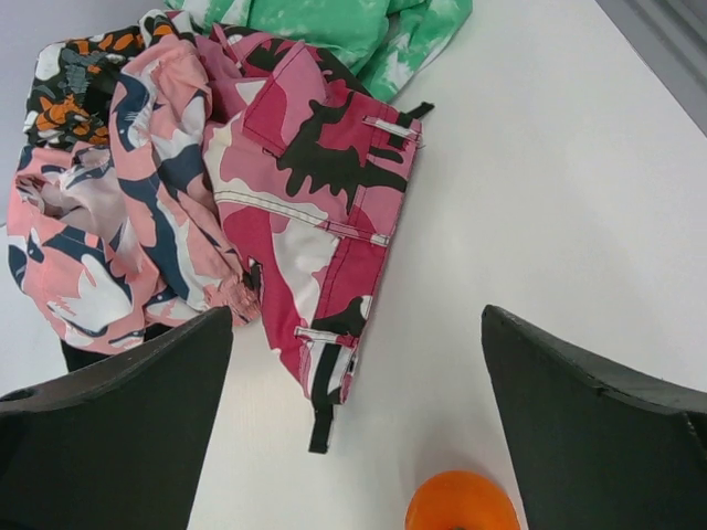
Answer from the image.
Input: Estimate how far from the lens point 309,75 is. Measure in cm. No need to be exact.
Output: Looks like 42 cm.
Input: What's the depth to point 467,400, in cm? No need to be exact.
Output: About 33 cm.
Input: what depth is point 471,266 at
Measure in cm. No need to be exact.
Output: Estimated at 38 cm.
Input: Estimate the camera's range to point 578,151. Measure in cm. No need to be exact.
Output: It's roughly 38 cm from the lens.
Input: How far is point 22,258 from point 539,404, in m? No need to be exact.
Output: Around 0.46 m, point to point.
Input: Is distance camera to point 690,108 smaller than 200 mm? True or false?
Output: false
